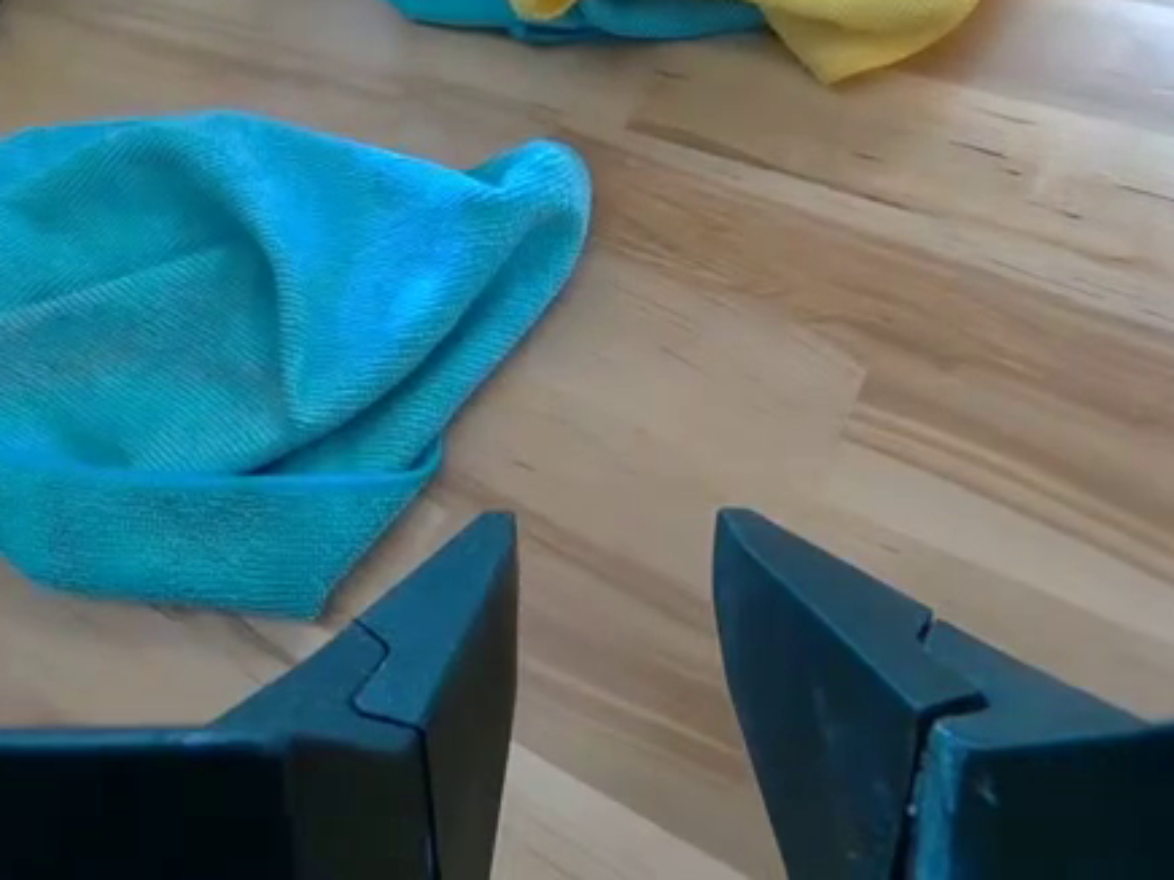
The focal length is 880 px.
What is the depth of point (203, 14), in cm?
34.1
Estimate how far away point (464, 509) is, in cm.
24.1
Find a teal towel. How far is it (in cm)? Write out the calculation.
Pixel: (192, 340)
Edge pixels: (164, 601), (208, 113)
Size in the image = sqrt((208 - 164)^2 + (601 - 113)^2) = 490 px
Real size: about 14.9 cm
Distance = focal length * real size / size in the image = 880 * 14.9 / 490 = 26.8 cm
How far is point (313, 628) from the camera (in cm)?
23.8
